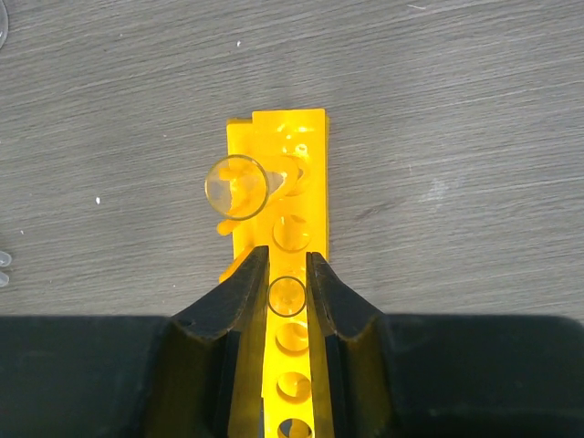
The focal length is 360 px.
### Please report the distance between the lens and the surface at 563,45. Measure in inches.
about 9.7 in

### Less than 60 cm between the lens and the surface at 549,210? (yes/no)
yes

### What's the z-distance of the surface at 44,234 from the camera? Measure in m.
about 0.311 m

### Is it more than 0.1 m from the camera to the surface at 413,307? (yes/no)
yes

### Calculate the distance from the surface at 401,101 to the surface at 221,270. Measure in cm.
about 19.5 cm

